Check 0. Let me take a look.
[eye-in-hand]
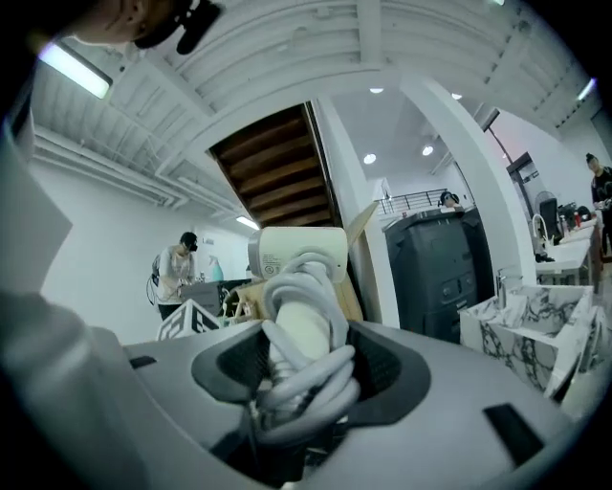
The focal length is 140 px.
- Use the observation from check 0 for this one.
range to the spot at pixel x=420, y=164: 16.3 feet
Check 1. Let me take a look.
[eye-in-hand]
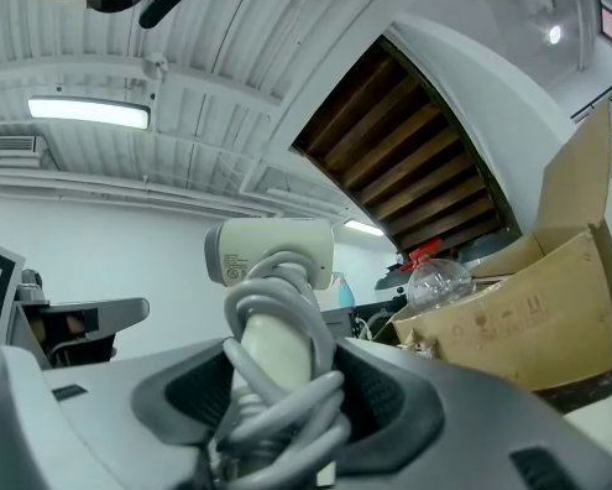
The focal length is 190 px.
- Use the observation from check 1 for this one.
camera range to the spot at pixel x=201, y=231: 7.4 feet
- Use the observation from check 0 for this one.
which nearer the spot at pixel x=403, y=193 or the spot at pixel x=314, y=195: The spot at pixel x=314, y=195
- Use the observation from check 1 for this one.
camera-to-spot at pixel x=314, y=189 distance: 8.9 feet
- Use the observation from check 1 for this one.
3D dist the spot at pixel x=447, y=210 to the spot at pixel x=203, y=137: 9.1 feet
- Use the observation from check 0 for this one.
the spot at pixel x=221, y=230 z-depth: 10.4 feet
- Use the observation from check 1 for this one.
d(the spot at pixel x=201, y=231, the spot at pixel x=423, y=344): 8.4 feet
